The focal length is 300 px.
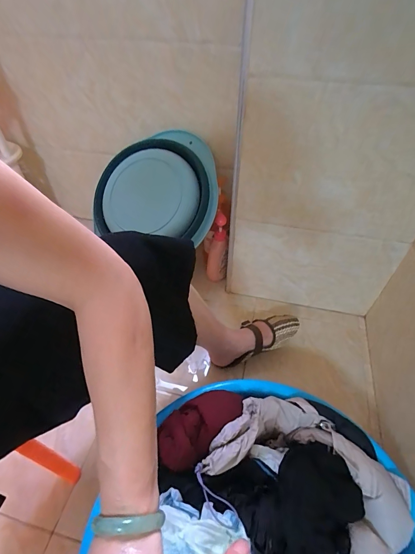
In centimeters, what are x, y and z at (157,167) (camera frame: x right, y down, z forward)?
(-13.4, -29.5, 80.4)

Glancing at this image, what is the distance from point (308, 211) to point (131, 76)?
0.561 metres

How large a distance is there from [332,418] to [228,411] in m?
0.184

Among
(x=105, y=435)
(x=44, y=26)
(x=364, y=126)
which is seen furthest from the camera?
(x=44, y=26)

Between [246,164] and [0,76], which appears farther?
[0,76]

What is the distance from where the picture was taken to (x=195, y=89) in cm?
73.5

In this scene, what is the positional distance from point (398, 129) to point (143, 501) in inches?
26.07

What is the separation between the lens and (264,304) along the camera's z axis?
2.979 feet

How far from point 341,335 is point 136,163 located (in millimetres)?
748

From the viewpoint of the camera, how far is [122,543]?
0.844 feet

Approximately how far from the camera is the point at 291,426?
0.513 metres

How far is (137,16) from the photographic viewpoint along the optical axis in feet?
2.399

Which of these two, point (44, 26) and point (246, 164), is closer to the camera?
point (246, 164)

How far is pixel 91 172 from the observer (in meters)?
0.963

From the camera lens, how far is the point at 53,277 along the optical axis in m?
0.239

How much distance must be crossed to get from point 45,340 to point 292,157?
21.59 inches

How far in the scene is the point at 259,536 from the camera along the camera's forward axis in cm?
40.3

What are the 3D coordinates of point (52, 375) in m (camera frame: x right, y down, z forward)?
(-0.228, 0.145, 0.438)

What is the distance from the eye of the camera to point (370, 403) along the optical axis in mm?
704

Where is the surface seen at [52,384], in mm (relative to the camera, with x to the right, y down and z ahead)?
(-232, 160, 445)

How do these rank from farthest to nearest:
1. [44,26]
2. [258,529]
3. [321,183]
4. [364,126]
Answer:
[44,26]
[321,183]
[364,126]
[258,529]

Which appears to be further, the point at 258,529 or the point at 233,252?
the point at 233,252

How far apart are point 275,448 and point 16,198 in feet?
1.599
